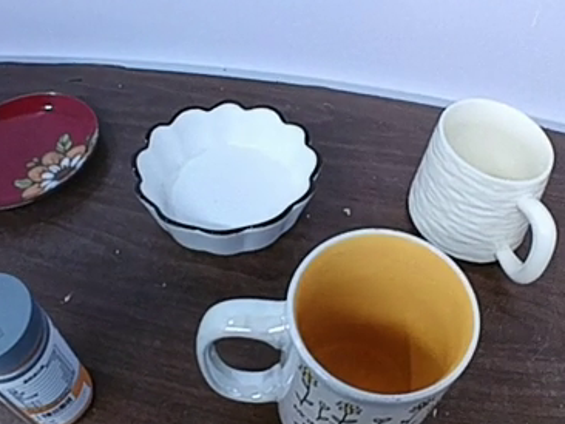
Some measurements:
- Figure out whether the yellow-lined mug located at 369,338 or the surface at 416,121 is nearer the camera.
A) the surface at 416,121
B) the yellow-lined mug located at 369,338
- B)
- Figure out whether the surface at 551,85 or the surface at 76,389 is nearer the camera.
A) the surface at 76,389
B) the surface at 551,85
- A)
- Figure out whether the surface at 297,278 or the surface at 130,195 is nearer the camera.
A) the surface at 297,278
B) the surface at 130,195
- A)
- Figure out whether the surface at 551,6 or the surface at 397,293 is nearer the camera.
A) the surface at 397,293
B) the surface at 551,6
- A)
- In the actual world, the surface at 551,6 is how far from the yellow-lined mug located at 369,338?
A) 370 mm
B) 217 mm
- A)
